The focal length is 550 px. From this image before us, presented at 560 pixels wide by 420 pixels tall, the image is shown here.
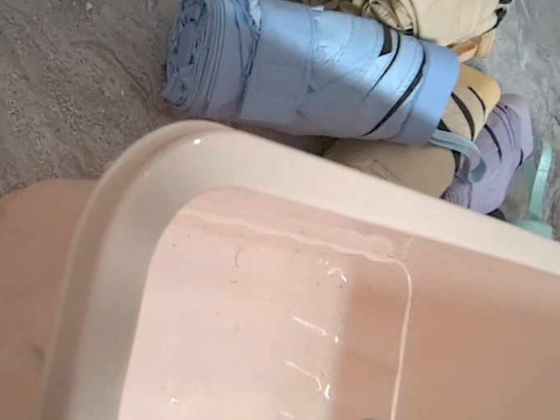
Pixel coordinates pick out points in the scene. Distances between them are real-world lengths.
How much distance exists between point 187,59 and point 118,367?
158 mm

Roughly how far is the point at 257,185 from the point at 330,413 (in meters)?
0.245

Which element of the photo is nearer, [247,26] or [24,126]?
[24,126]

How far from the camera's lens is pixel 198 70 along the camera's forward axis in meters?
0.239

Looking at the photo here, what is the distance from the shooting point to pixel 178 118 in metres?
0.276

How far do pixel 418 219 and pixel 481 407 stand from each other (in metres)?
0.178

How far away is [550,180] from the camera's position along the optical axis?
0.590 m

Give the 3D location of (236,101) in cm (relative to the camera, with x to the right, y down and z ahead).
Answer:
(-2.1, -4.7, 25.5)

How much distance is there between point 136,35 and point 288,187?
148 millimetres

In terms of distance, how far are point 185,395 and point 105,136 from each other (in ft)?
0.420

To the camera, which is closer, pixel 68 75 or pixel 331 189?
pixel 331 189

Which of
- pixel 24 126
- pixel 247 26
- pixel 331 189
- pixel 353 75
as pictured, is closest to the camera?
pixel 331 189

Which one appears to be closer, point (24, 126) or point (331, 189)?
point (331, 189)

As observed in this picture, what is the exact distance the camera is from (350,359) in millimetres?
353

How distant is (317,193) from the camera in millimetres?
154

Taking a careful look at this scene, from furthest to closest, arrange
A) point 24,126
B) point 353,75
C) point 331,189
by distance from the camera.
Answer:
1. point 353,75
2. point 24,126
3. point 331,189

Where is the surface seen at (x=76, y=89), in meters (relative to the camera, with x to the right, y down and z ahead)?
(-0.092, -0.051, 0.233)

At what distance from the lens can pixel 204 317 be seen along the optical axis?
28.6cm

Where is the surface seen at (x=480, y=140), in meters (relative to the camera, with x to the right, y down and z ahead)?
(0.130, -0.047, 0.419)

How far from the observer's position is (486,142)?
42.2cm

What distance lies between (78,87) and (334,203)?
13.8 cm

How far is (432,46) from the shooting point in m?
0.310

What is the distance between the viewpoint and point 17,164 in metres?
0.217
